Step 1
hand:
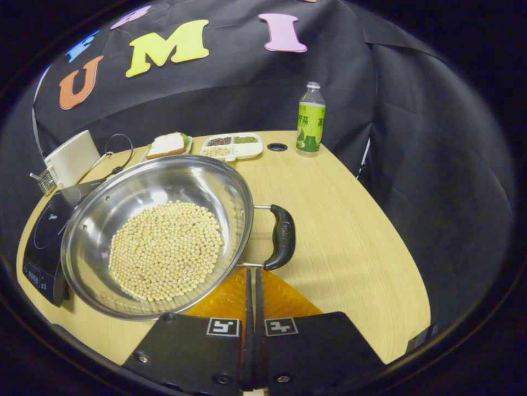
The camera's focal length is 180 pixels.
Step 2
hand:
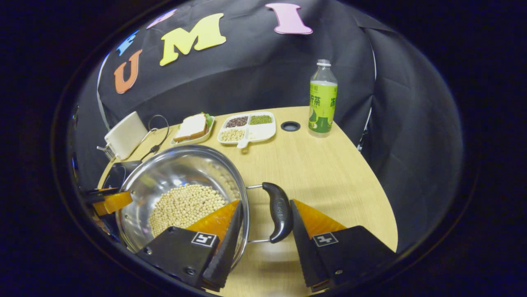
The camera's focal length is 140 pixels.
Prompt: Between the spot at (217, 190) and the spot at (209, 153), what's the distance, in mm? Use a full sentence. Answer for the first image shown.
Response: The spot at (209, 153) lies at a distance from the spot at (217, 190) of about 217 mm.

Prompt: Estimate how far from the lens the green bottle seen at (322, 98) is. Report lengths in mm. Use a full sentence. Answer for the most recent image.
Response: The photo places the green bottle seen at (322, 98) at a depth of 238 mm.

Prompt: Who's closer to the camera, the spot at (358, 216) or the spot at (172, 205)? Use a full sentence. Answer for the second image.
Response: Of the spot at (358, 216) and the spot at (172, 205), the lower depth value goes to the spot at (358, 216).

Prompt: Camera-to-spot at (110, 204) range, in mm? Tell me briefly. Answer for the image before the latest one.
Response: The spot at (110, 204) is at a depth of 217 mm.

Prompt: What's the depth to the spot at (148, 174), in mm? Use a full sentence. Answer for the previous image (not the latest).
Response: The photo places the spot at (148, 174) at a depth of 259 mm.

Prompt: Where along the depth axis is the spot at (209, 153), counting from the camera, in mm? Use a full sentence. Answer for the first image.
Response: Relative to the camera, the spot at (209, 153) sits at a depth of 415 mm.

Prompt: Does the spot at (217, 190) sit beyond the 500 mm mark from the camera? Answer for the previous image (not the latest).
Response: no

